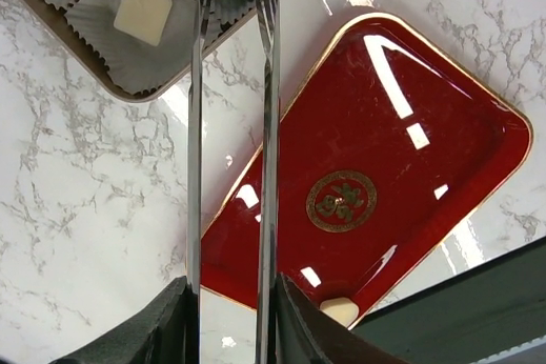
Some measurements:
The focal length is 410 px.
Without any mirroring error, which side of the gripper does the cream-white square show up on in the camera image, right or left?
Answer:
left
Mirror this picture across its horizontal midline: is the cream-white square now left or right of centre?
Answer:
left
